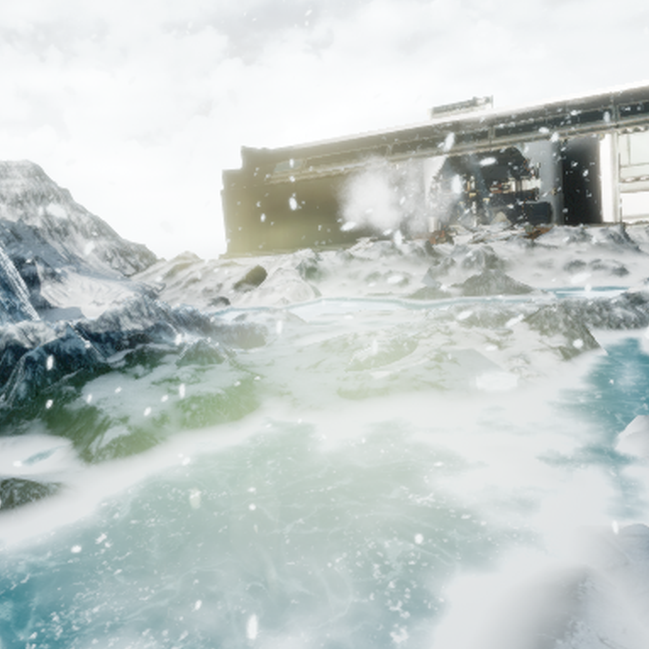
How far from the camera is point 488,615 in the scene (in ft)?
10.4

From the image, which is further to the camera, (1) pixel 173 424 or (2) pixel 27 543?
(1) pixel 173 424

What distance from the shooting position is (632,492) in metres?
4.46

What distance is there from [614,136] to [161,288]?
48.5 ft

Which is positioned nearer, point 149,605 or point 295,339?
point 149,605

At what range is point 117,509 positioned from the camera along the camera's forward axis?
4.62 meters

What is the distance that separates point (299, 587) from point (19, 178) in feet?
68.1

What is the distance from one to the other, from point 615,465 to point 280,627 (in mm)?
3153

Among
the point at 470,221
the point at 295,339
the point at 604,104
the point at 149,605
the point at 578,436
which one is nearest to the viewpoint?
the point at 149,605

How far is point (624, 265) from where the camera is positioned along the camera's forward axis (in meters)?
13.5

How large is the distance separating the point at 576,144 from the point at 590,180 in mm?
1185

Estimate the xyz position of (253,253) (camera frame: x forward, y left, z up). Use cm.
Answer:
(2184, 299, 296)

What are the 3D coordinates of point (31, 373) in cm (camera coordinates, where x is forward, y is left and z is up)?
(644, 365, -60)

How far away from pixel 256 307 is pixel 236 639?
11.5m

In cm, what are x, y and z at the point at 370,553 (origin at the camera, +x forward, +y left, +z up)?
(405, -30, -160)

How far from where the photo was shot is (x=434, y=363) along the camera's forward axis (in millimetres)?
6999

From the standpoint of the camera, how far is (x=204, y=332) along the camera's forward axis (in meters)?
9.15

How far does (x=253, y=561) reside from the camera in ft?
13.2

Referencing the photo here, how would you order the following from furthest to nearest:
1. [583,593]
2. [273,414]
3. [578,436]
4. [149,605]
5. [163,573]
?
[273,414] > [578,436] > [163,573] > [149,605] > [583,593]

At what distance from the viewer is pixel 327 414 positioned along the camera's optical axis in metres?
6.03

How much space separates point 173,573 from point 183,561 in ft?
0.45

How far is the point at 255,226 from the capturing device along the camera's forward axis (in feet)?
73.2

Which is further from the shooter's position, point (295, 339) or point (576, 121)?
point (576, 121)
